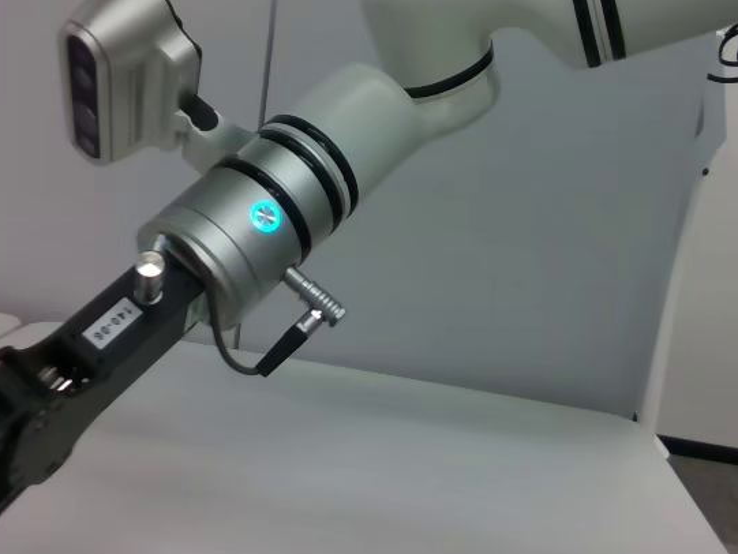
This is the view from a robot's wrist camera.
distance camera the spot at column 645, row 160
a. 75.9cm b. 44.7cm
-> a. 75.9cm
The spot at column 352, row 369 vs the spot at column 165, row 505, which is nearer the lens?
a. the spot at column 352, row 369 b. the spot at column 165, row 505
-> b. the spot at column 165, row 505
Can you tell how far the spot at column 645, row 109 is from the camera?
a. 42.5cm b. 74.9cm
-> b. 74.9cm
Please give distance of the spot at column 645, row 160 from the spot at column 645, row 109.
a. 1.2cm b. 0.6cm c. 4.5cm d. 2.3cm
-> c. 4.5cm
Estimate the camera's range to the spot at column 233, row 66.
a. 48.2cm b. 76.3cm c. 30.5cm
-> b. 76.3cm
